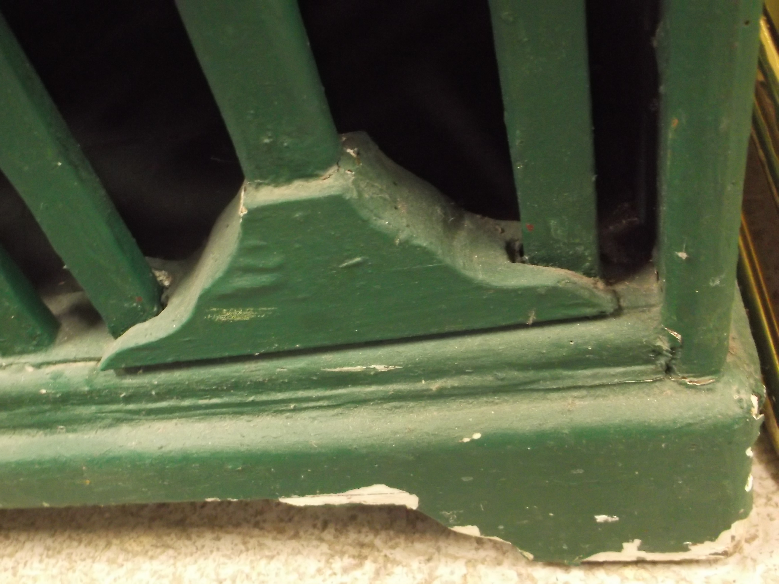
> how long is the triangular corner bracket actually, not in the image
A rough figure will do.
0.14 m.
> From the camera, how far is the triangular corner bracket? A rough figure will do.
0.25 m.
